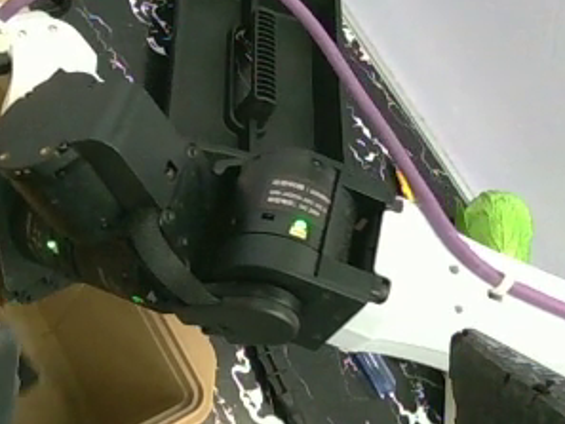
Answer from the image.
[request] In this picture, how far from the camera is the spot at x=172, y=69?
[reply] About 0.759 m from the camera.
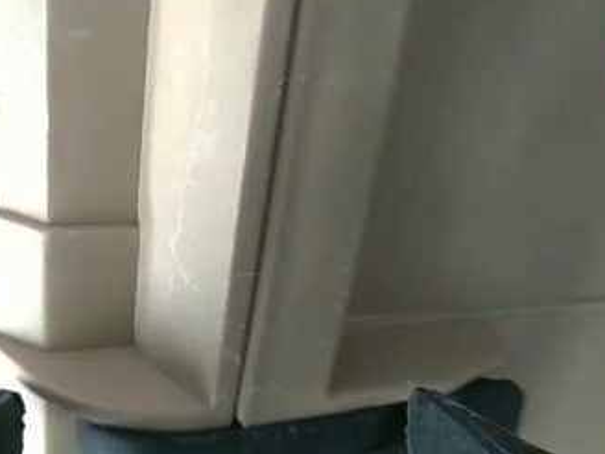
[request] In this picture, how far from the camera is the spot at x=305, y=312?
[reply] About 0.136 m from the camera.
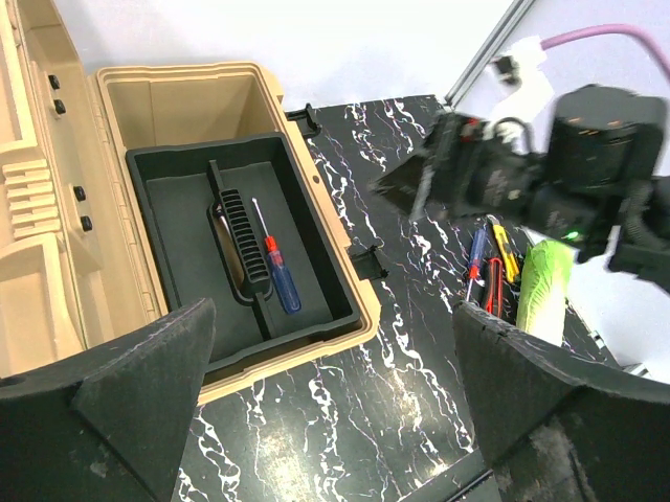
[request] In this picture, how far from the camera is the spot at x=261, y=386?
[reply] About 0.584 m from the camera.
